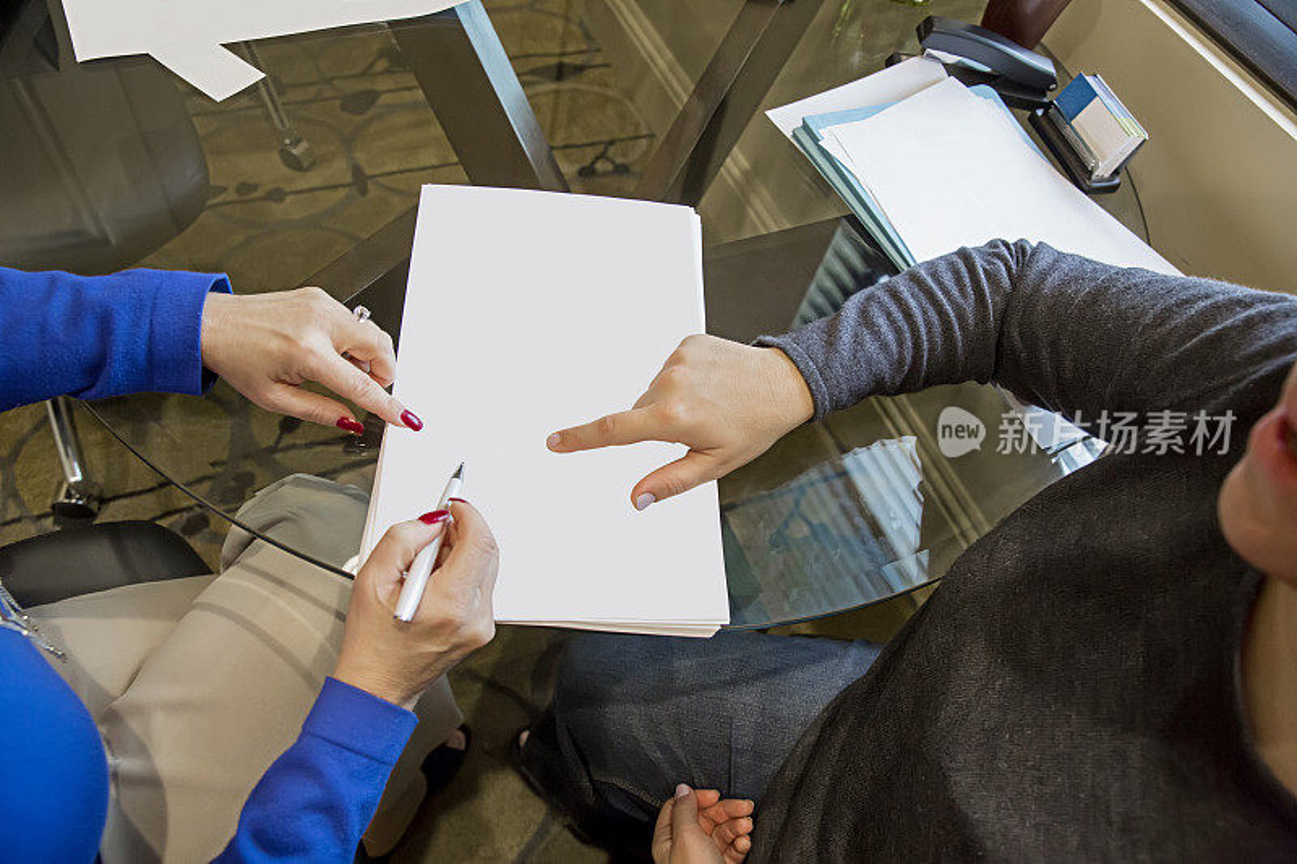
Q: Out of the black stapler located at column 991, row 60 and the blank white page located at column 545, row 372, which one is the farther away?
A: the black stapler
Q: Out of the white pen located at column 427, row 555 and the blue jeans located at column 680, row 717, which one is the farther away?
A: the blue jeans
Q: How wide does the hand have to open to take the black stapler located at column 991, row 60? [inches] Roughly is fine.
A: 2 inches
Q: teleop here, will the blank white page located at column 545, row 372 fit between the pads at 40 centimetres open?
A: yes
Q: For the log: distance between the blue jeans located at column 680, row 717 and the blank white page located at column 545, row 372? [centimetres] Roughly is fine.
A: 28 centimetres
